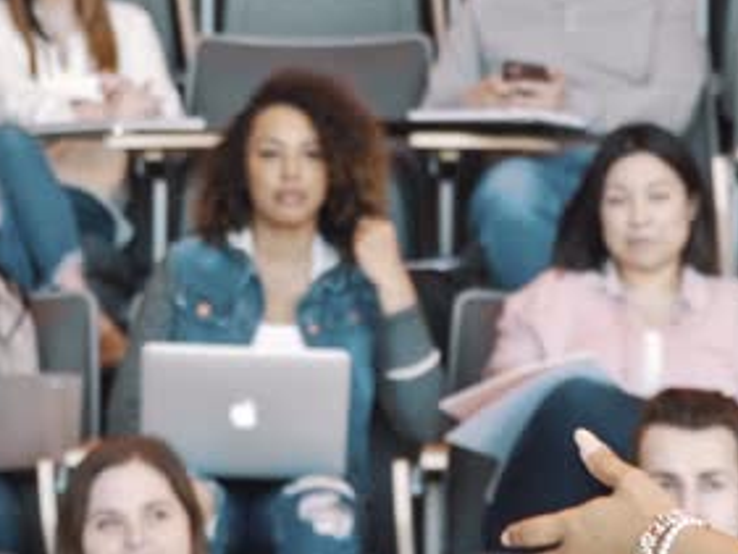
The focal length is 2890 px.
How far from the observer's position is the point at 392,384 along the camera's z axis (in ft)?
14.1

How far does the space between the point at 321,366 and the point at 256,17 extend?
1950mm

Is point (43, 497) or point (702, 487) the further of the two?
point (43, 497)

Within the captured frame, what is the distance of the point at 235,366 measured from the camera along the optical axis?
3.97 m

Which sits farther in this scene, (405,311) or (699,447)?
(405,311)

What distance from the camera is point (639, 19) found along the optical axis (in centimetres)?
526

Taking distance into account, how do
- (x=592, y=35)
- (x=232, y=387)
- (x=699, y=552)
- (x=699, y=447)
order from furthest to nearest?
(x=592, y=35)
(x=232, y=387)
(x=699, y=447)
(x=699, y=552)

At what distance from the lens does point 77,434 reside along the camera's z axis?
413 cm

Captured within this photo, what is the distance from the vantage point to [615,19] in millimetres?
5281

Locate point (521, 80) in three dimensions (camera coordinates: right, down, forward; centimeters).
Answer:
(26, -34, 503)

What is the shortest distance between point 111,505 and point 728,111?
94.3 inches

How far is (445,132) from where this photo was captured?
477 centimetres

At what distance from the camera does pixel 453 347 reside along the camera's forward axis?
4.43 meters

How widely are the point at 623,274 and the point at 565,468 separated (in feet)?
1.76

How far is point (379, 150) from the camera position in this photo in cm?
452

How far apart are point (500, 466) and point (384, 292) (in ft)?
1.38

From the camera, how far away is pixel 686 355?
13.8 ft

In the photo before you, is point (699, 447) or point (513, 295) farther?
point (513, 295)

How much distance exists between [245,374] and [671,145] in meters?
0.78

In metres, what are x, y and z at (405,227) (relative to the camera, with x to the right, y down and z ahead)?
(0.07, -0.09, 5.12)

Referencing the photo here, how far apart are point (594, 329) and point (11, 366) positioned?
87 centimetres

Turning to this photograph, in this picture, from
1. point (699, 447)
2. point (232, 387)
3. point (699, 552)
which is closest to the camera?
point (699, 552)

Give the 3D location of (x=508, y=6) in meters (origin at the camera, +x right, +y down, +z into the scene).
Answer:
(0.26, -0.50, 5.31)
